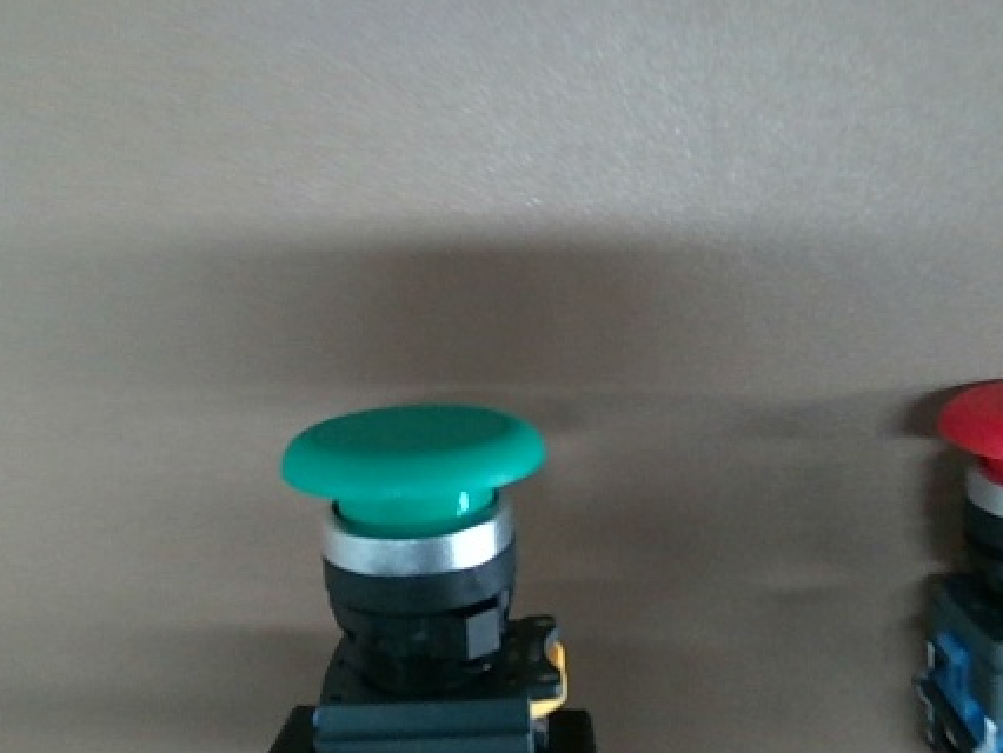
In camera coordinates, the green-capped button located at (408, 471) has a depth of 13 centimeters.
